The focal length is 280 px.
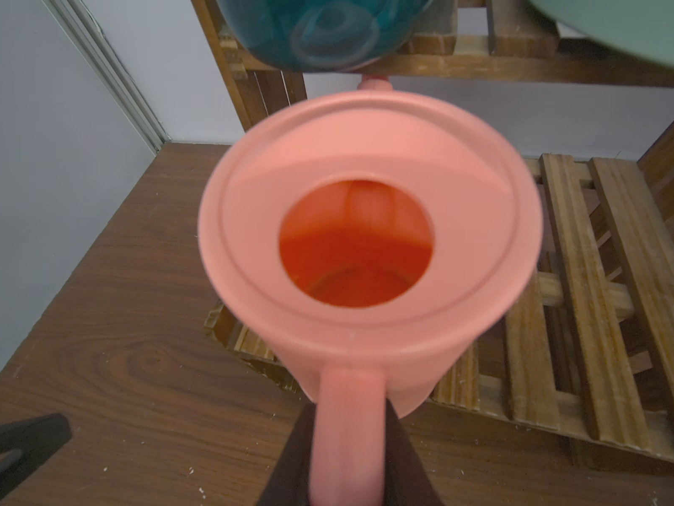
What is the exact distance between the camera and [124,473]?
0.287 meters

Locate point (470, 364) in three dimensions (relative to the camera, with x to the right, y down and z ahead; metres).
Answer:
(0.074, 0.058, 0.156)

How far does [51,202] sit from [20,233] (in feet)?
0.189

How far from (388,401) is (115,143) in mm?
647

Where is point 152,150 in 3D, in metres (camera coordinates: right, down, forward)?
(-0.385, -0.199, 0.588)

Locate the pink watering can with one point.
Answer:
(367, 262)

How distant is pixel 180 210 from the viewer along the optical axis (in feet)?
1.555

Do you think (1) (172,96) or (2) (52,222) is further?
(1) (172,96)

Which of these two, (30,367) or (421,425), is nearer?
(421,425)

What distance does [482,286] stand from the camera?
6.7cm

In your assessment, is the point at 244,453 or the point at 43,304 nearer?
the point at 244,453

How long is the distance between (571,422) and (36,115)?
2.185 feet

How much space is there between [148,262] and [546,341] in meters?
0.486

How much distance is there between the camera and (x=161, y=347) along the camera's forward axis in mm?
353

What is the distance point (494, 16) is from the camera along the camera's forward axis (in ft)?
0.398

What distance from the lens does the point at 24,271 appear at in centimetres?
38.7

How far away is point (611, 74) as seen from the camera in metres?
0.120

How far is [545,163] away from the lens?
23.0 cm
